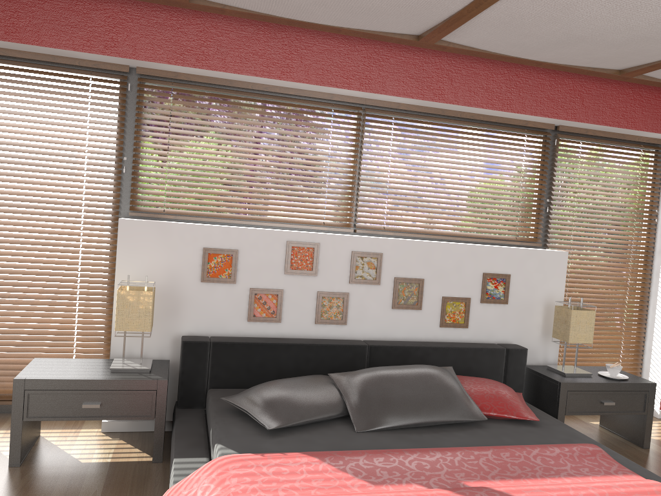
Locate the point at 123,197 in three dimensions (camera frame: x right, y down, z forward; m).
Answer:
(-1.25, -0.31, 3.46)

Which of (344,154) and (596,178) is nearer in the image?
(344,154)

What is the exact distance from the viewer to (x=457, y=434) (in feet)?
8.96

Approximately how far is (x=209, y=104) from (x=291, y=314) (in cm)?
138

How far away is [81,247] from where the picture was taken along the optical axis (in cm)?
339

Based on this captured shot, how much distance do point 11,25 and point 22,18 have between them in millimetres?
69

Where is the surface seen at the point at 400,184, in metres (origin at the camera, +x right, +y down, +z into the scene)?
(0.47, -0.43, 3.86)

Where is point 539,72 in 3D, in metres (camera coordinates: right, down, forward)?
(1.42, -1.19, 3.88)

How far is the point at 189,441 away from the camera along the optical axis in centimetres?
271

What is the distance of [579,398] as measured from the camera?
11.4ft

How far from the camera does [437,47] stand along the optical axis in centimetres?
342

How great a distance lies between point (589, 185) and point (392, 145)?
63.8 inches

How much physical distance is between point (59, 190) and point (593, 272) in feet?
12.2

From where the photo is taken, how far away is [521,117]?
396 centimetres

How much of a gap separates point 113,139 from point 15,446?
1.77 metres

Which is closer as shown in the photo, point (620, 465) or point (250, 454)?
point (250, 454)

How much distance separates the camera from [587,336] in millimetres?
3633

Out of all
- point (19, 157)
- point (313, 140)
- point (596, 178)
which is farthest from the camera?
point (596, 178)

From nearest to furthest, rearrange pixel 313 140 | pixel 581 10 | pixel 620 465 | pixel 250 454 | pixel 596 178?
1. pixel 250 454
2. pixel 620 465
3. pixel 581 10
4. pixel 313 140
5. pixel 596 178

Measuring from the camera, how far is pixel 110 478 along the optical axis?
2669 millimetres

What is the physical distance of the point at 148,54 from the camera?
325cm

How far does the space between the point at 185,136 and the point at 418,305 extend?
1.79m

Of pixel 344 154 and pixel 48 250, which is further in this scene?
pixel 344 154
